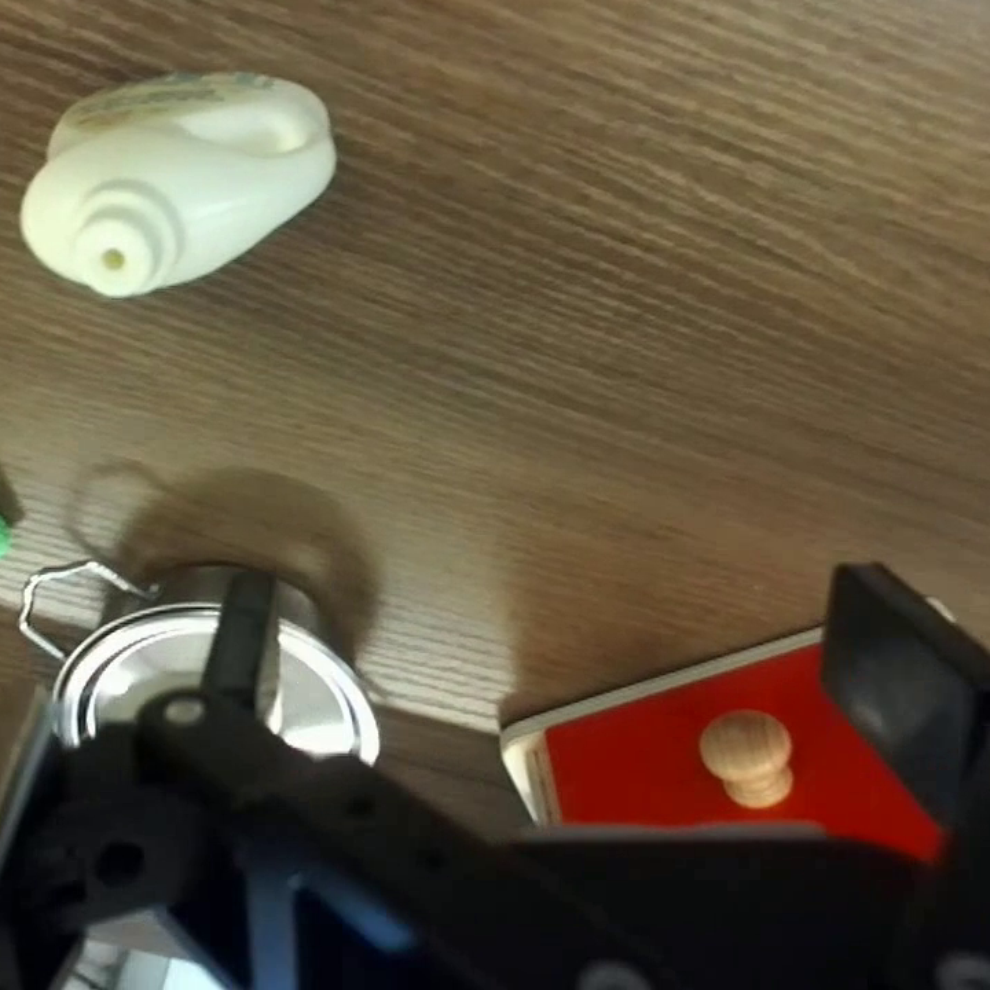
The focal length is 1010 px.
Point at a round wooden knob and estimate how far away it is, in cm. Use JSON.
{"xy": [744, 744], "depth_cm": 28.3}
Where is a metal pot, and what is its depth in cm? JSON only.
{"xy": [139, 657], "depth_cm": 29.7}
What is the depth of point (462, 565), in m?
0.318
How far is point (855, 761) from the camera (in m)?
0.277
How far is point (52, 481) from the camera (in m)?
0.305
